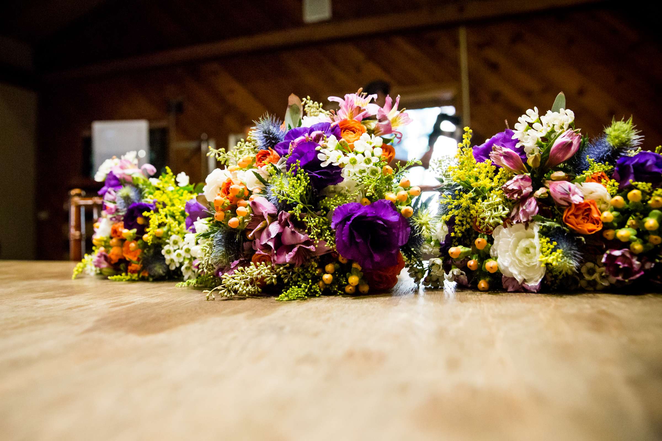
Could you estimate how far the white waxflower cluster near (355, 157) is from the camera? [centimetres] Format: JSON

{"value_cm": 49.4}

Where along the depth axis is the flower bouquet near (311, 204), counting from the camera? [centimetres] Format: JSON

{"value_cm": 52.6}

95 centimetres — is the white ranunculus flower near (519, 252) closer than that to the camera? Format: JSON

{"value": true}

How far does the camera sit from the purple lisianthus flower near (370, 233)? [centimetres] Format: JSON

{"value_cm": 48.5}

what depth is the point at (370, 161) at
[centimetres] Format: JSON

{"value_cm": 49.8}

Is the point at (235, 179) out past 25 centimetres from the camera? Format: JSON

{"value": true}

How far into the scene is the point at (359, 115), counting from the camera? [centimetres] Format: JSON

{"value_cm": 55.6}

